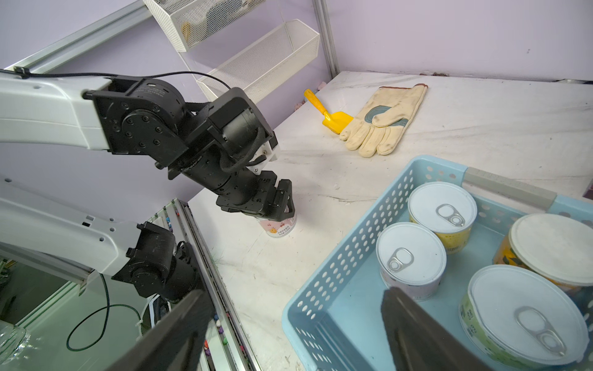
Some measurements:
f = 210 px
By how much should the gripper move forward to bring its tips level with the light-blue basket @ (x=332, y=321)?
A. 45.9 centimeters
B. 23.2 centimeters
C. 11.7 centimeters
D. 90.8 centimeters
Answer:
C
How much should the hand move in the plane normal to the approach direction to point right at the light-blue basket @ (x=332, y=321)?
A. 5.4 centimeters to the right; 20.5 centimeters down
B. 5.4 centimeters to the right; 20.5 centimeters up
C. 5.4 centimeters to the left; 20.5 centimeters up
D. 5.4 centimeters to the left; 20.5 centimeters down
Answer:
A
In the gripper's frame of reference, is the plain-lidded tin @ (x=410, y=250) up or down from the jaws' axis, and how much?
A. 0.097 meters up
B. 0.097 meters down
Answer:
B
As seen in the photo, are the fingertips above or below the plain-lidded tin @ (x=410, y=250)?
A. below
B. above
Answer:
A
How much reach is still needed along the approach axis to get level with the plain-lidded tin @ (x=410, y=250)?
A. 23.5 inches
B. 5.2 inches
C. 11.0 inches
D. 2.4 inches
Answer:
B
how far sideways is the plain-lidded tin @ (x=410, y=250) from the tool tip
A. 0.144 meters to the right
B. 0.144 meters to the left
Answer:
A
